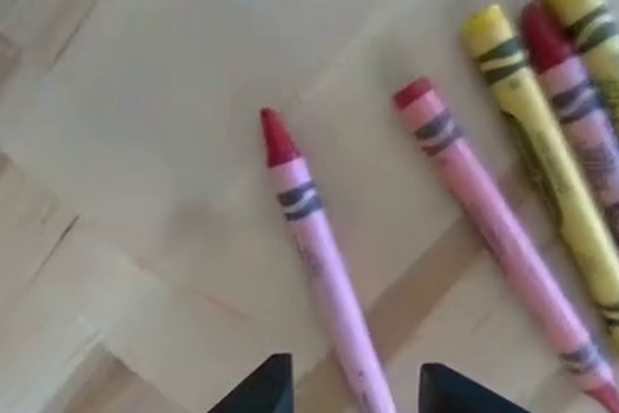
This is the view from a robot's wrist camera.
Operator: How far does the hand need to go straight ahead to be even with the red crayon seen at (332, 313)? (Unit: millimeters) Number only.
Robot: 24
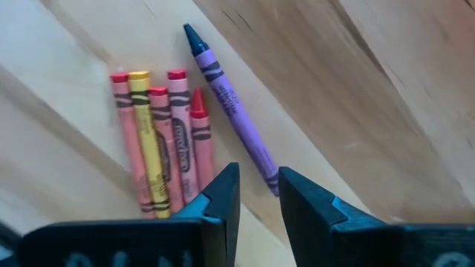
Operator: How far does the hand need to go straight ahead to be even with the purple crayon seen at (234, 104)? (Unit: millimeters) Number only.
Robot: 12
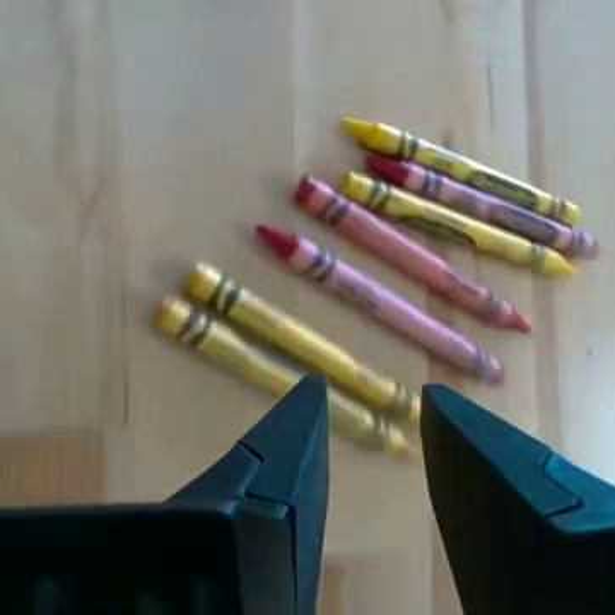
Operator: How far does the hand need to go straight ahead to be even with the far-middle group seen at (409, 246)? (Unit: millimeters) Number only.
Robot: 70
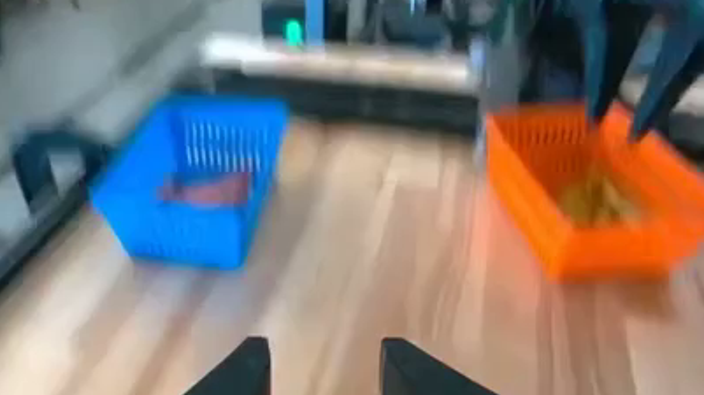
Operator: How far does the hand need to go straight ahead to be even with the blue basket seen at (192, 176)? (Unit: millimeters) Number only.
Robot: 406
